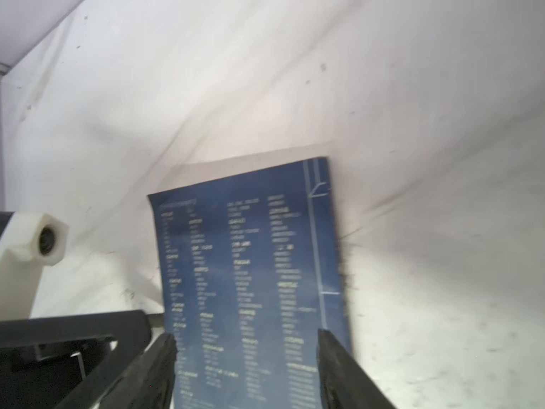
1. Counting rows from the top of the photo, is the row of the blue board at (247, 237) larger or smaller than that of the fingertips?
Smaller.
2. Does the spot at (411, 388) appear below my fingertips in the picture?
Yes.
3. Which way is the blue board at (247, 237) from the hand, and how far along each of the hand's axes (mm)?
Right: 4 millimeters; up: 12 millimeters; forward: 52 millimeters.
